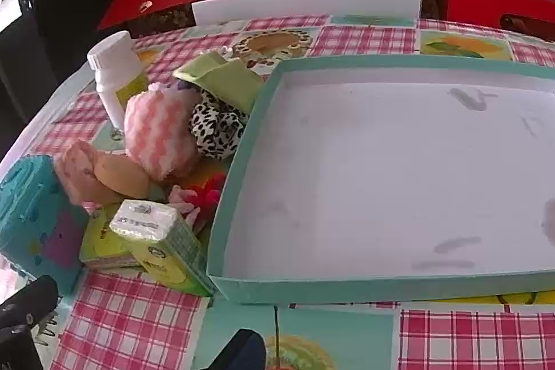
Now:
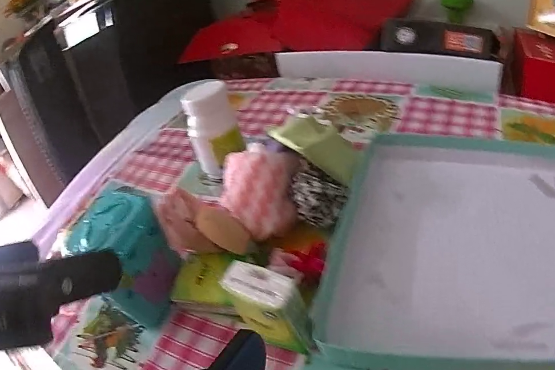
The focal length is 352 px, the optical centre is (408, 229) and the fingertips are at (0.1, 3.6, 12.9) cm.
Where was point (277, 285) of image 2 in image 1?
[161, 216]
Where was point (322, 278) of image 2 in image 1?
[217, 210]
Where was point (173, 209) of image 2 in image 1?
[72, 163]
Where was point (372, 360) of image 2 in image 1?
[274, 293]
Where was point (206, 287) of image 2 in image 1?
[108, 239]
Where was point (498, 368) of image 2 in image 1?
[419, 292]
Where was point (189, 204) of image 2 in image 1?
[90, 155]
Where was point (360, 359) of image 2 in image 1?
[259, 292]
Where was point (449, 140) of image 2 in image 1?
[360, 58]
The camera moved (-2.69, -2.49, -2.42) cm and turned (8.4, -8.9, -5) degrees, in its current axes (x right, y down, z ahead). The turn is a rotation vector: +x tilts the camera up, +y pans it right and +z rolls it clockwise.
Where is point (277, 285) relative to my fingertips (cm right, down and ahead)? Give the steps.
Same point in image 1: (161, 216)
Lens distortion: too large to triangulate
Depth ≈ 18.7 cm
Right of the camera ≈ -7.4 cm
Down from the camera ≈ 3.1 cm
From the fingertips = (right, down, depth) − fingertips = (-7.4, 3.1, 18.7) − (0.1, 3.6, 12.9) = (-7.5, -0.5, 5.8) cm
Between the fingers? no
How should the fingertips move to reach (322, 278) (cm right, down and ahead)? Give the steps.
Same point in image 1: (217, 210)
Lens distortion: too large to triangulate
Depth ≈ 24.7 cm
Right of the camera ≈ -6.2 cm
Down from the camera ≈ 3.5 cm
From the fingertips = (right, down, depth) − fingertips = (-6.2, 3.5, 24.7) − (0.1, 3.6, 12.9) = (-6.3, -0.1, 11.8) cm
Between the fingers? no
